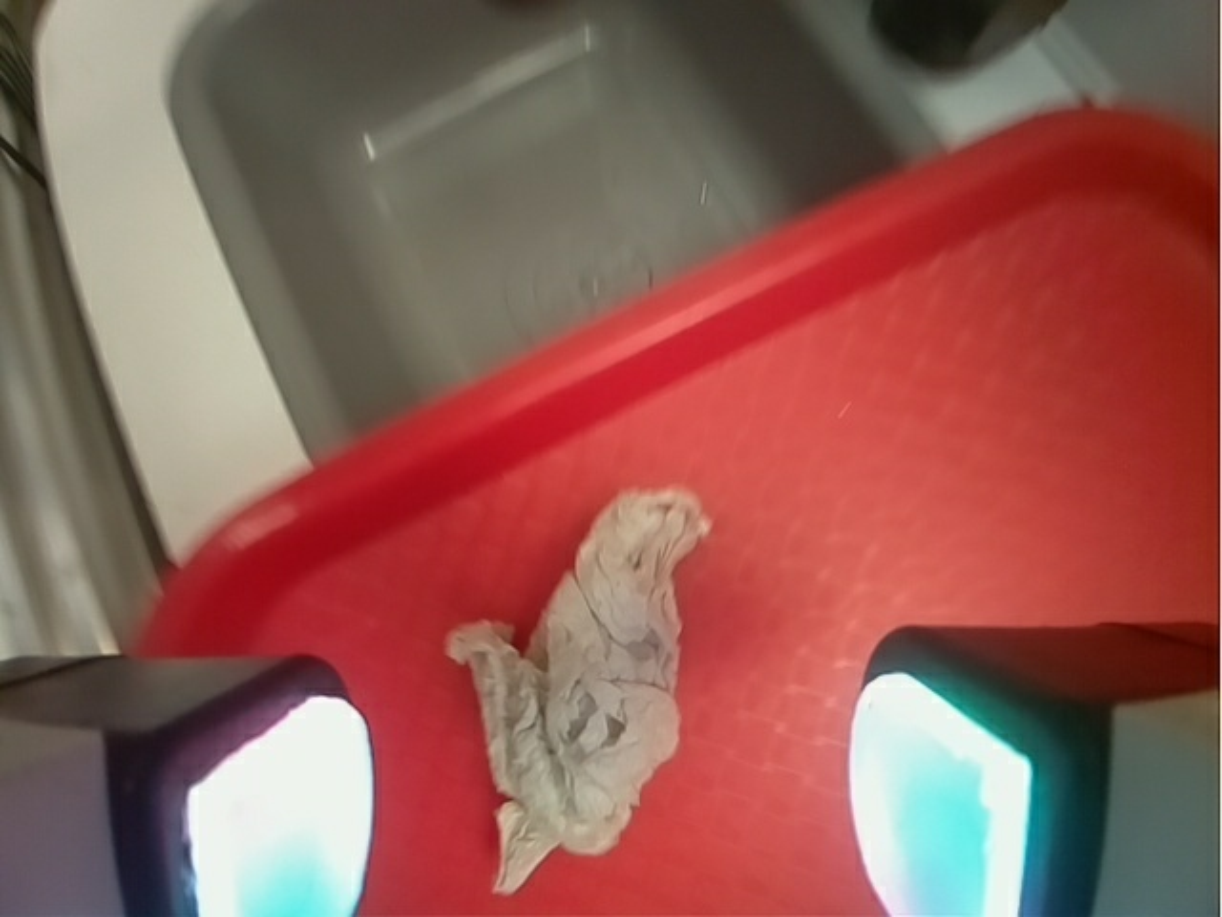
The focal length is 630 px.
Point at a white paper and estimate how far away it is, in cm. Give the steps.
Location: (587, 692)
Endpoints: (470, 672), (676, 703)
Span in pixels = √((676 − 470)² + (703 − 672)²) = 208 px
True span ≈ 3.7 cm
Distance = focal length × true span / span in pixels = 630 × 3.7 / 208 = 11.2 cm
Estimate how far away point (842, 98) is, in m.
0.167
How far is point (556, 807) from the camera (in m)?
0.105
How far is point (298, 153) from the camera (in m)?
0.193
